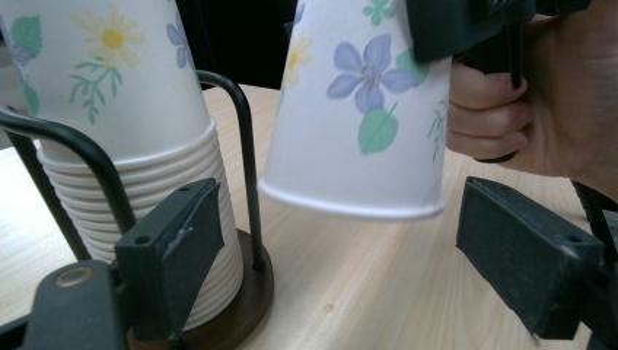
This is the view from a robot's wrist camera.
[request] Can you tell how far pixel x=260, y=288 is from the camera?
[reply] ~191mm.
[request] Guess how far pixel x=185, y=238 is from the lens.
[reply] ~74mm.
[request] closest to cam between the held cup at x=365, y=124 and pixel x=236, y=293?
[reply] The held cup at x=365, y=124.
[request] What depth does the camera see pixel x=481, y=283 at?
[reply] ~211mm.
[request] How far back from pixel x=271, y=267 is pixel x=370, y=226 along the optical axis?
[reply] ~55mm.
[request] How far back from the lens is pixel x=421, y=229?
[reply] ~258mm.
